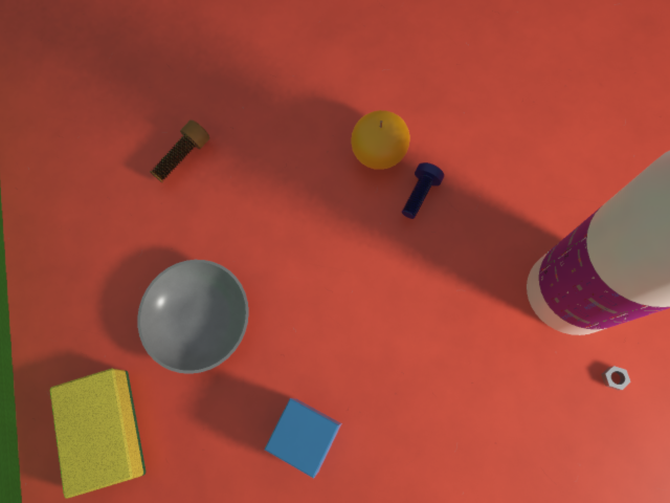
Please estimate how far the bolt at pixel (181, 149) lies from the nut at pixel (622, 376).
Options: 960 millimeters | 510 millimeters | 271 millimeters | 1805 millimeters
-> 510 millimeters
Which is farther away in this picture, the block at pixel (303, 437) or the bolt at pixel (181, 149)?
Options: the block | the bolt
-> the bolt
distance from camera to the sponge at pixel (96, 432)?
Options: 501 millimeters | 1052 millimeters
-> 501 millimeters
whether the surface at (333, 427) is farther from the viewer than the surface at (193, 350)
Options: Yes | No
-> No
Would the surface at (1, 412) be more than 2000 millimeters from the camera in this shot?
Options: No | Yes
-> No
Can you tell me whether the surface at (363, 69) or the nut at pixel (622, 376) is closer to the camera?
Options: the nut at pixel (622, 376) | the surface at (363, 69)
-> the nut at pixel (622, 376)
